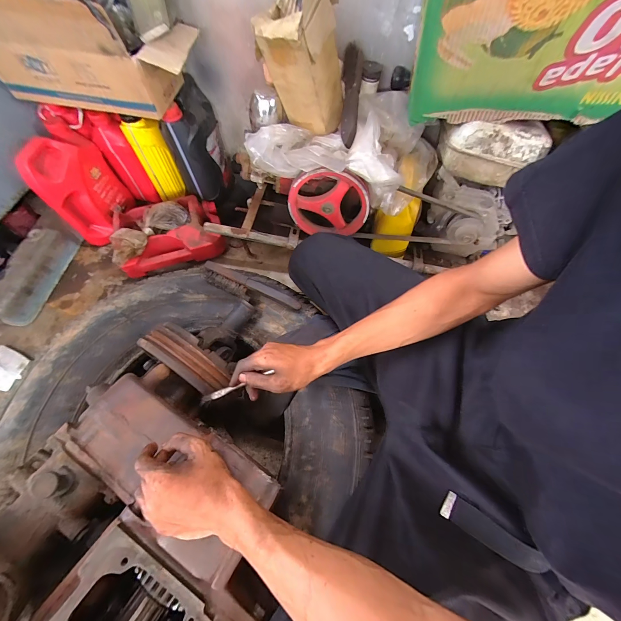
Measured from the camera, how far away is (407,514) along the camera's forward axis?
1.106 feet

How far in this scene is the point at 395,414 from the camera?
0.399 meters

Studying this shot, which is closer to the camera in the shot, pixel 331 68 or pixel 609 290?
pixel 609 290

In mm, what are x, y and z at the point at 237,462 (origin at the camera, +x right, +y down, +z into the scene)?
(-96, 200, 365)

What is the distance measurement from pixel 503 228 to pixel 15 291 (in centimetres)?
124.7

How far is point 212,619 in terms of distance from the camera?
0.298m

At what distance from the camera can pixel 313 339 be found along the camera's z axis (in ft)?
1.724

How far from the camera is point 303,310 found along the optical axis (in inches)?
22.69

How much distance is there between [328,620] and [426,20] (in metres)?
0.704

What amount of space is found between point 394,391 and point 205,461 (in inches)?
10.61

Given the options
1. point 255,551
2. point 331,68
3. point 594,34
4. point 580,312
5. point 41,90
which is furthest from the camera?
point 41,90

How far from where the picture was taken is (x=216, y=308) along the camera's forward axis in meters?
0.625

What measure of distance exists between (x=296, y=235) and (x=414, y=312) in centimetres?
44.5

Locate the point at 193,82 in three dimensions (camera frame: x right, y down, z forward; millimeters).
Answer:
(-318, -619, 756)

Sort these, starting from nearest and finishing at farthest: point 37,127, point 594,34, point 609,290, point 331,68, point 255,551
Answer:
point 609,290
point 255,551
point 594,34
point 331,68
point 37,127

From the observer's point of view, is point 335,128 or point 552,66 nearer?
point 552,66

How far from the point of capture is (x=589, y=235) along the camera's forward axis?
21.8cm

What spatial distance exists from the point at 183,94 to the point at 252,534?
2.956 feet

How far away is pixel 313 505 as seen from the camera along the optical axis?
424 millimetres

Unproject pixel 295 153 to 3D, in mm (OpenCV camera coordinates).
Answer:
(-31, -329, 583)

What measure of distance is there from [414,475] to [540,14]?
0.645 m

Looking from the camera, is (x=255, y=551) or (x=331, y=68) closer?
(x=255, y=551)

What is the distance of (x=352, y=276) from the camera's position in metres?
0.499
